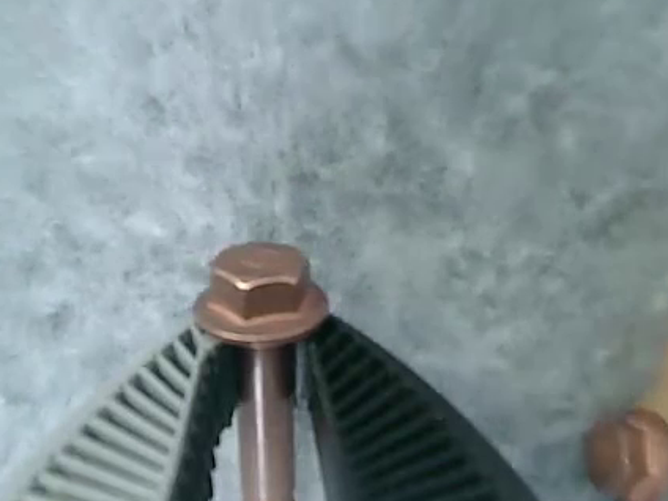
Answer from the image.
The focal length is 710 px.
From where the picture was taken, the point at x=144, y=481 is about 8.6 cm away.
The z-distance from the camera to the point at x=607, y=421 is 13.5 cm.
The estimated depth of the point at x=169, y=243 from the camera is 13.0 cm.
